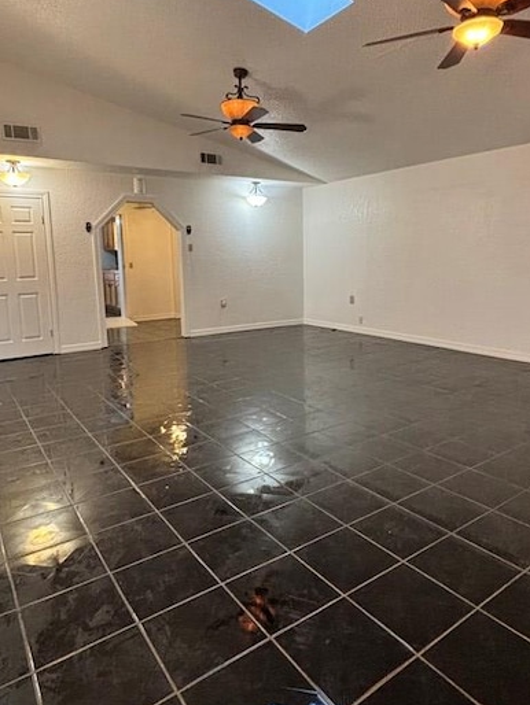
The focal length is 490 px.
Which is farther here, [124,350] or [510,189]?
[124,350]

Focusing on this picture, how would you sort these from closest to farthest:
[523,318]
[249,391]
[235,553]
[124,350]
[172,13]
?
[235,553], [172,13], [249,391], [523,318], [124,350]

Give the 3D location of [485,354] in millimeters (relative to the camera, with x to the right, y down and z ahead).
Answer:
(2634, -8, 5810)

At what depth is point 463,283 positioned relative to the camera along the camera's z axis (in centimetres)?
592

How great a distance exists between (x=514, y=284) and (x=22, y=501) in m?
5.16

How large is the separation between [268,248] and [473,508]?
604cm

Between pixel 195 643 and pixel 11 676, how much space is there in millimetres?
560

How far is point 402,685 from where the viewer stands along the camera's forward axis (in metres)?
1.53

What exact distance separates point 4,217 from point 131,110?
1967mm

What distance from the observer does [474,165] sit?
18.3ft

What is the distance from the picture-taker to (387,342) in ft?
22.1

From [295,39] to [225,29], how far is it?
1.86 feet

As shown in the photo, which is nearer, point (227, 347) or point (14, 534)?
point (14, 534)

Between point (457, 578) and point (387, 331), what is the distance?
209 inches

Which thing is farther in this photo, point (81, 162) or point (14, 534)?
point (81, 162)

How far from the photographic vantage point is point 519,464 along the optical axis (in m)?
2.93

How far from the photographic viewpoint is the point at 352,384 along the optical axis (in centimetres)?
469

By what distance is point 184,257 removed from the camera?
7134 millimetres

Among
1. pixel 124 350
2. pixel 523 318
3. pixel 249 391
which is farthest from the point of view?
pixel 124 350

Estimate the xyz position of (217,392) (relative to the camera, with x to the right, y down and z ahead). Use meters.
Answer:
(-0.43, 0.34, 4.53)

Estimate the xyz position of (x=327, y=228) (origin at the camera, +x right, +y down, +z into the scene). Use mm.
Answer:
(1015, -2043, 7745)

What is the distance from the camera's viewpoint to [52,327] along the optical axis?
630 cm

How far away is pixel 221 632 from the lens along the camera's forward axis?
1.75m
